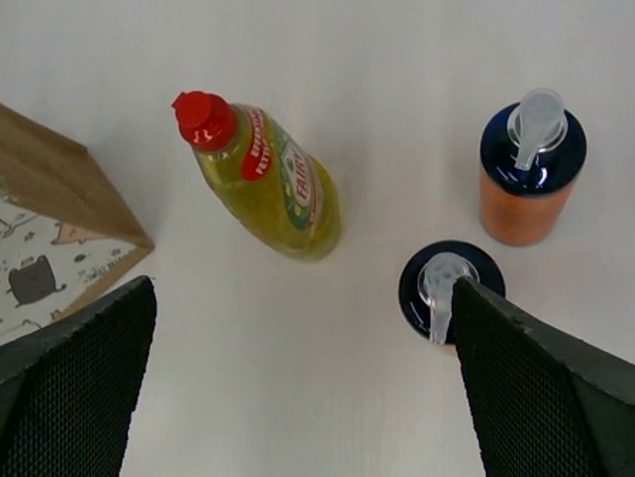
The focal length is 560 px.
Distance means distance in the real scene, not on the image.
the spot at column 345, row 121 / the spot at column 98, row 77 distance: 0.276 m
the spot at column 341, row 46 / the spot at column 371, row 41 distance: 0.027 m
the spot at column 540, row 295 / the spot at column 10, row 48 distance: 0.610 m
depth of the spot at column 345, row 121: 0.480 m
